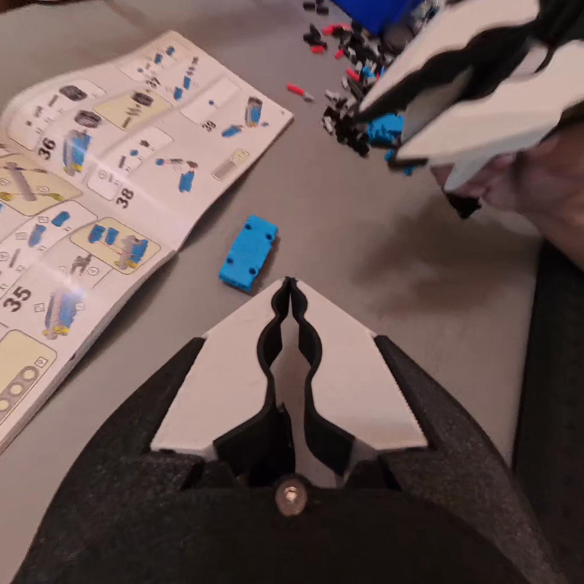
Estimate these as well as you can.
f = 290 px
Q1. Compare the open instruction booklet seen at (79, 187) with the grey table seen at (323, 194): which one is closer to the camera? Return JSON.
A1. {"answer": "open instruction booklet"}

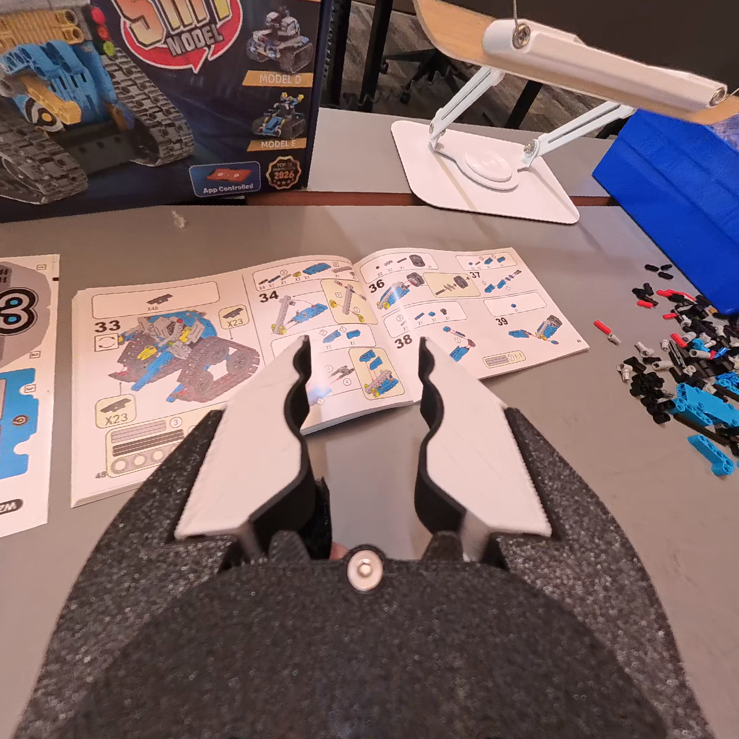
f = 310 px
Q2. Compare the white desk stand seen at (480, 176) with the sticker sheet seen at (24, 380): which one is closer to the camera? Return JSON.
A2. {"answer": "sticker sheet"}

